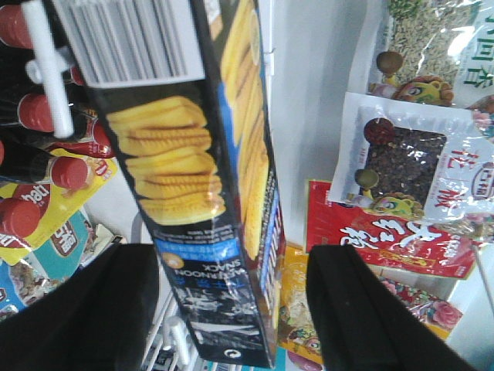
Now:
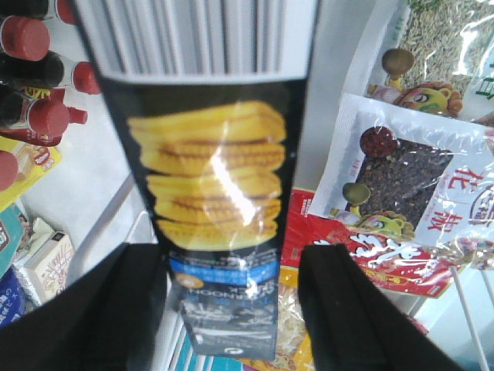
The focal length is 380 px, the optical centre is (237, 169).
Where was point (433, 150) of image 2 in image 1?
[428, 135]
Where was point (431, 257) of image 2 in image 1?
[452, 238]
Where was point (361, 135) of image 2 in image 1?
[364, 127]
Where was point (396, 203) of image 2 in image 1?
[403, 185]
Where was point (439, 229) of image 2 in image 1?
[445, 206]
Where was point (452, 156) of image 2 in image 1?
[446, 139]
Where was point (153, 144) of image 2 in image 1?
moved
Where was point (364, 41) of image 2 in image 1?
[360, 47]
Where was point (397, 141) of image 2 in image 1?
[395, 129]
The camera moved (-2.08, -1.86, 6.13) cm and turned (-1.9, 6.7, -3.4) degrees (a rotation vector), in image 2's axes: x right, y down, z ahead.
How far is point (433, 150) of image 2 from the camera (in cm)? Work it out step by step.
Match in image 1: (428, 135)
Lens distortion: small
Without the rotation = (428, 135) rotated by (1.9, -6.7, 3.4) degrees = (378, 134)
Shift in x = 378 − 433 = -55 px
Pixels from centre = 378 − 237 = 141 px
Depth = (focal length × move right − pixels from centre × move ahead) ÷ shift = (380 × (-2.08) − 141 × 6.13) ÷ (-55) = (-790.4 − 864.33) ÷ (-55) = -1654.73 ÷ (-55) = 30.1 cm
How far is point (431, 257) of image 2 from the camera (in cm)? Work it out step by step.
Match in image 1: (452, 238)
Lens distortion: small
Without the rotation = (452, 238) rotated by (1.9, -6.7, 3.4) degrees = (392, 232)
Shift in x = 392 − 431 = -39 px
Pixels from centre = 392 − 237 = 155 px
Depth = (focal length × move right − pixels from centre × move ahead) ÷ shift = (380 × (-2.08) − 155 × 6.13) ÷ (-39) = (-790.4 − 950.15) ÷ (-39) = -1740.55 ÷ (-39) = 44.6 cm
